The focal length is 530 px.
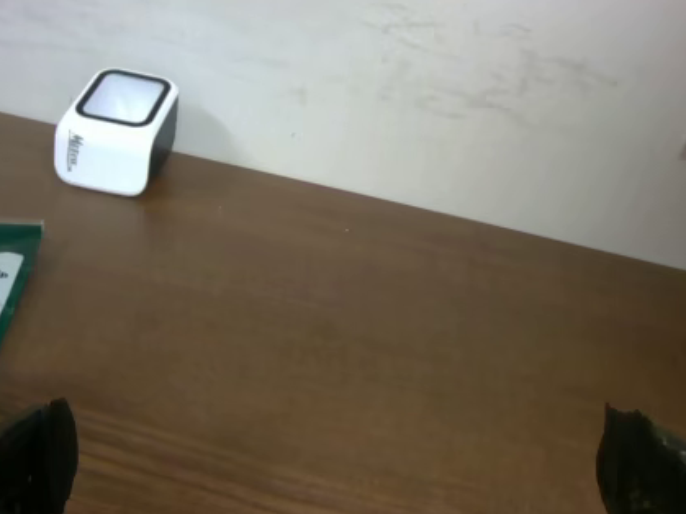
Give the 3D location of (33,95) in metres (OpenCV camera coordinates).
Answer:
(-0.367, -0.191, 0.609)

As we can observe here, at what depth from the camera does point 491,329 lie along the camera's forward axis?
0.450 meters

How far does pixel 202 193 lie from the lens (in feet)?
1.805

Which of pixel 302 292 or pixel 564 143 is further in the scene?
pixel 564 143

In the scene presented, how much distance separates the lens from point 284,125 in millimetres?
602

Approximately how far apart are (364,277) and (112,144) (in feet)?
0.863

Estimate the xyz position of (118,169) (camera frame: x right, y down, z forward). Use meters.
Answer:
(-0.212, -0.083, 0.492)

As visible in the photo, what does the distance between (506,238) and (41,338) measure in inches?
18.87

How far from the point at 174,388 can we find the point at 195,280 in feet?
0.384

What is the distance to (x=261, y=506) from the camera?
0.267 metres

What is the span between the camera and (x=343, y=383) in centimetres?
35.6

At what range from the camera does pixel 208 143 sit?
24.45 inches

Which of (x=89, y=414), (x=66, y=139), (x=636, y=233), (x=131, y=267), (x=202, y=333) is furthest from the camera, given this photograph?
(x=636, y=233)

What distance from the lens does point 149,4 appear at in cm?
55.0

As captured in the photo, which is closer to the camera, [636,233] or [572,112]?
[572,112]

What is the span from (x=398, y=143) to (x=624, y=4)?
256mm

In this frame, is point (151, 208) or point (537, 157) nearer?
point (151, 208)

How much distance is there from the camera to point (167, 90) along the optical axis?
0.539 metres

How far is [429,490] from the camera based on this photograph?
29.9 centimetres

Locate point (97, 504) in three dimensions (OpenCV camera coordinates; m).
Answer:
(-0.116, 0.117, 0.248)

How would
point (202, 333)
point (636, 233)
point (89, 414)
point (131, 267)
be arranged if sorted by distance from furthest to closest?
point (636, 233) → point (131, 267) → point (202, 333) → point (89, 414)

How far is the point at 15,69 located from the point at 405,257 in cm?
49.8

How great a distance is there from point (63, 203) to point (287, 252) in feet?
0.685
